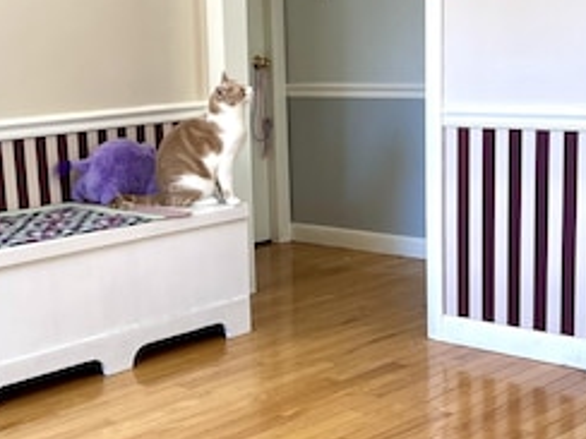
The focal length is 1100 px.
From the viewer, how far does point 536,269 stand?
3.43 m

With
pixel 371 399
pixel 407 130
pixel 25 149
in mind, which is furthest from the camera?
pixel 407 130

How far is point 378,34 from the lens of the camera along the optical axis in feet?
16.1

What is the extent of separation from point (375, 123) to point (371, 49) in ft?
1.08

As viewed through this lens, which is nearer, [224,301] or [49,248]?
[49,248]

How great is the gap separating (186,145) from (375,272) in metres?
1.32

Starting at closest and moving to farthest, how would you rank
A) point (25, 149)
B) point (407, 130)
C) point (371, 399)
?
point (371, 399), point (25, 149), point (407, 130)

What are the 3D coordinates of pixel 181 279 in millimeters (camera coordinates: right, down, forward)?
(-364, 195, 3567)

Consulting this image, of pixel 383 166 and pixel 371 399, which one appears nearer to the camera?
pixel 371 399

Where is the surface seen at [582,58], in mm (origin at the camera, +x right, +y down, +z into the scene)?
(817, -457, 3229)

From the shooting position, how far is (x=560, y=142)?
3313 mm

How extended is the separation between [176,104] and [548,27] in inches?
57.9

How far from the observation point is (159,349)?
11.9ft

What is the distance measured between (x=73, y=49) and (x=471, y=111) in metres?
1.36

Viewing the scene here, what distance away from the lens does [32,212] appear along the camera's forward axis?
361 cm

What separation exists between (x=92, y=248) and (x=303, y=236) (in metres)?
2.21

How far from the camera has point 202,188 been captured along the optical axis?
144 inches

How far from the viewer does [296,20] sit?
17.1 feet

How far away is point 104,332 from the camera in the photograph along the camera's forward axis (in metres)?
3.34

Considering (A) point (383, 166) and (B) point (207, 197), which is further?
(A) point (383, 166)

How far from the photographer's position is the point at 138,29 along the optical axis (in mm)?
3985

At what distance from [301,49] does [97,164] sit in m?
1.77

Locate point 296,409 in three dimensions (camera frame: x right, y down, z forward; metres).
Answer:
(0.01, 0.52, 3.01)
